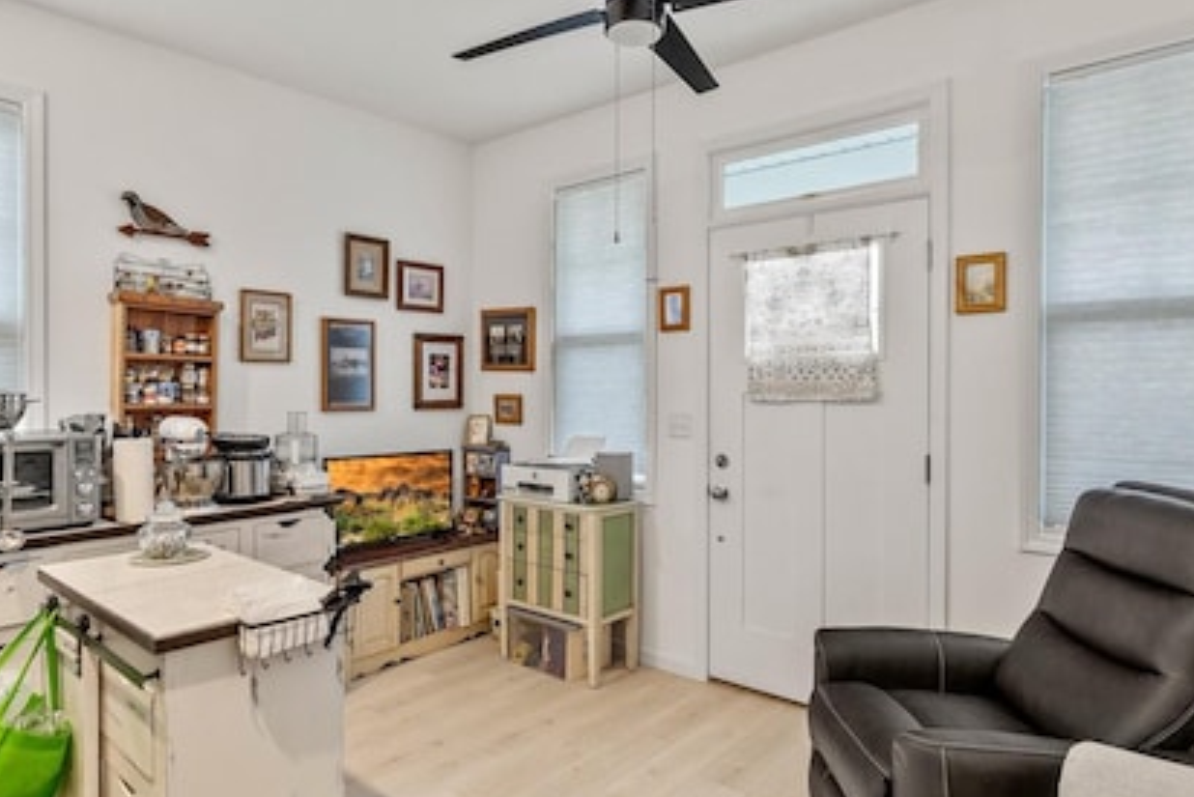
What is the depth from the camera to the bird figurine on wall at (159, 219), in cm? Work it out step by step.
Edges: (118, 226), (211, 241)
Real size across the view ~ 40.4 cm
Size in pixels = sqrt((211 - 118)**2 + (241 - 226)**2) = 94 px
Focal length ~ 780 px
Depth = focal length * real size / size in pixels = 780 * 40.4 / 94 = 335.2 cm
